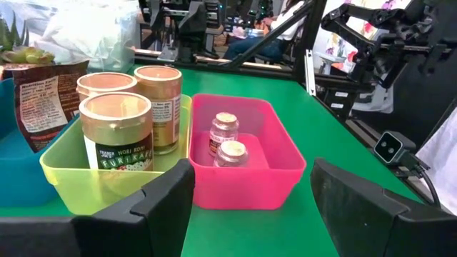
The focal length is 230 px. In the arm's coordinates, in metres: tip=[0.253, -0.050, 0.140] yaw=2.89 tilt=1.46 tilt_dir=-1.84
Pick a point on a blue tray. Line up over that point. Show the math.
Blue tray: at (26, 188)
Spot straight below the gripper: below the picture
Error right in the picture ≈ -0.198 m
Error up in the picture ≈ 0.085 m
Picture right, in the arm's axes = (cos(yaw), sin(yaw)) = (cos(2.89), sin(2.89)) = (-0.969, 0.249)
Picture up, in the arm's axes = (-sin(yaw), cos(yaw)) = (-0.249, -0.969)
Move = error right × picture right + error up × picture up = -0.198 × (-0.969, 0.249) + 0.085 × (-0.249, -0.969) = (0.171, -0.132) m
New position = tip + move = (0.253, -0.050) + (0.171, -0.132) = (0.424, -0.182) m
Distance to move = √(0.171² + (-0.132)²) = 0.216 m
Lined up before the move (within 0.02 m)? 0.216 ≥ 0.02, so no
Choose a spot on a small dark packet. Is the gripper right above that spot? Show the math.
Small dark packet: at (46, 98)
Spot straight below the gripper: below the picture
Error right in the picture ≈ -0.216 m
Error up in the picture ≈ 0.158 m
Picture right, in the arm's axes = (cos(yaw), sin(yaw)) = (cos(2.89), sin(2.89)) = (-0.969, 0.249)
Picture up, in the arm's axes = (-sin(yaw), cos(yaw)) = (-0.249, -0.969)
Move = error right × picture right + error up × picture up = -0.216 × (-0.969, 0.249) + 0.158 × (-0.249, -0.969) = (0.170, -0.207) m
New position = tip + move = (0.253, -0.050) + (0.170, -0.207) = (0.423, -0.257) m
Distance to move = √(0.170² + (-0.207)²) = 0.268 m
Lined up (within 0.02 m)? 0.268 ≥ 0.02, so no
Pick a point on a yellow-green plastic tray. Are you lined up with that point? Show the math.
Yellow-green plastic tray: at (91, 188)
Spot straight below the gripper: below the picture
Error right in the picture ≈ -0.130 m
Error up in the picture ≈ 0.080 m
Picture right, in the arm's axes = (cos(yaw), sin(yaw)) = (cos(2.89), sin(2.89)) = (-0.969, 0.249)
Picture up, in the arm's axes = (-sin(yaw), cos(yaw)) = (-0.249, -0.969)
Move = error right × picture right + error up × picture up = -0.130 × (-0.969, 0.249) + 0.080 × (-0.249, -0.969) = (0.106, -0.110) m
New position = tip + move = (0.253, -0.050) + (0.106, -0.110) = (0.359, -0.160) m
Distance to move = √(0.106² + (-0.110)²) = 0.153 m
Lined up (within 0.02 m)? 0.153 ≥ 0.02, so no
